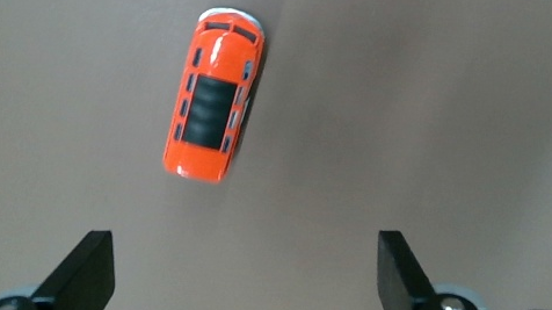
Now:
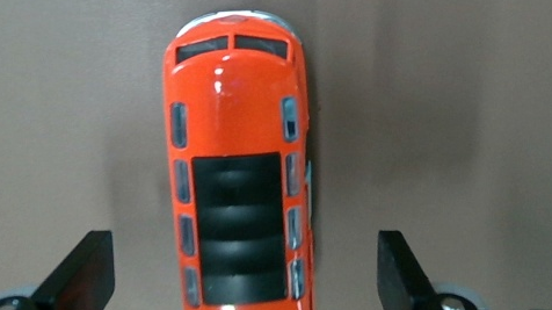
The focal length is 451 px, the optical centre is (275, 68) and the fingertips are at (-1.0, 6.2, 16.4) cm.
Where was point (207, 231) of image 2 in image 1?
[193, 108]
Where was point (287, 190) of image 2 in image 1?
[235, 102]
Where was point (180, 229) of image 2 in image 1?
[181, 103]
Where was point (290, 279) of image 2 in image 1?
[223, 142]
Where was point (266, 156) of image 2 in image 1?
[231, 83]
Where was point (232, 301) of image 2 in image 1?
[194, 142]
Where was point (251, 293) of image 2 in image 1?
[204, 142]
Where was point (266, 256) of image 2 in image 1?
[216, 127]
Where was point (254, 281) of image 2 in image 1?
[207, 136]
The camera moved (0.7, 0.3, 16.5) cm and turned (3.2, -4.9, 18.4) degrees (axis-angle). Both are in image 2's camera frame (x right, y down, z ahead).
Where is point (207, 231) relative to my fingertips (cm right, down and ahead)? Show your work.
Same point in image 1: (193, 108)
Lens distortion: small
Corrected for the turn = (193, 108) rotated by (-3.2, 4.9, -18.4) degrees = (252, 150)
Disparity in y = 150 - 231 = -81 px
Pixels from centre = 150 - 68 = 82 px
Depth = (focal length * move down - pixels from centre * move ahead) / disparity = (451 * 0.3 - 82 * 16.5) / (-81) = (135.3 - 1353) / (-81) = -1217.7 / (-81) = 15.0 cm
Right of the camera = (x - centre x) * depth / focal length = (207 - 275) * 15.0 / 451 = -2.3 cm
Down from the camera = (y - centre y) * depth / focal length = (231 - 68) * 15.0 / 451 = 5.4 cm
From the fingertips = (right, down, depth) - fingertips = (-2.3, 5.4, 15.0) - (-1.0, 6.2, 16.4) = (-1.3, -0.8, -1.4) cm
Between the fingers? yes
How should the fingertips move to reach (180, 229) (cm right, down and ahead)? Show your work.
Same point in image 1: (181, 103)
Lens distortion: small
Corrected for the turn = (181, 103) rotated by (-3.2, 4.9, -18.4) degrees = (239, 149)
Disparity in y = 149 - 229 = -80 px
Pixels from centre = 149 - 68 = 81 px
Depth = (focal length * move down - pixels from centre * move ahead) / disparity = (451 * 0.3 - 81 * 16.5) / (-80) = (135.3 - 1336.5) / (-80) = -1201.2 / (-80) = 15.0 cm
Right of the camera = (x - centre x) * depth / focal length = (180 - 275) * 15.0 / 451 = -3.2 cm
Down from the camera = (y - centre y) * depth / focal length = (229 - 68) * 15.0 / 451 = 5.4 cm
From the fingertips = (right, down, depth) - fingertips = (-3.2, 5.4, 15.0) - (-1.0, 6.2, 16.4) = (-2.2, -0.8, -1.4) cm
Between the fingers? maybe
